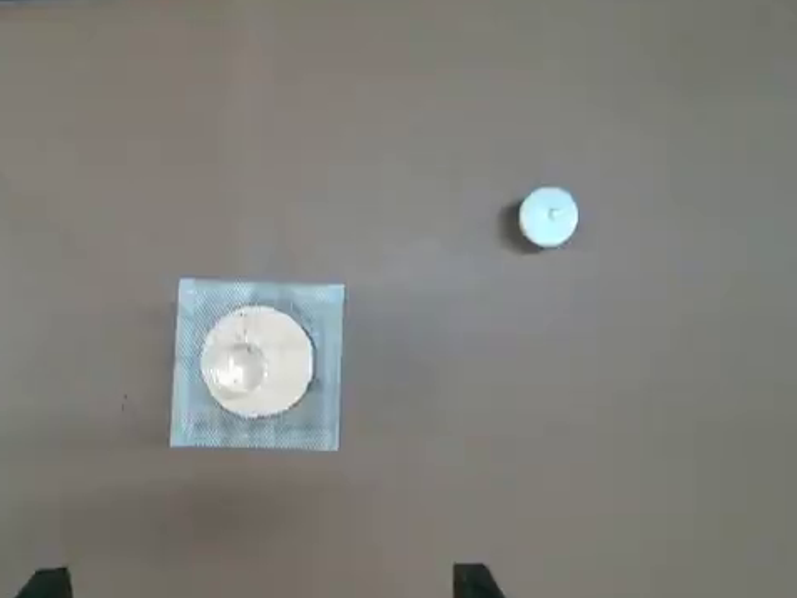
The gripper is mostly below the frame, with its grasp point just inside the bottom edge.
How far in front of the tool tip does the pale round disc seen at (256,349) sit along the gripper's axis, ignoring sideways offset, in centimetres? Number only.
32.6

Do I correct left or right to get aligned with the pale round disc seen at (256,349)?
left

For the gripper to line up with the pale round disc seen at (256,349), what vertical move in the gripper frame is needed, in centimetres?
1.2 up

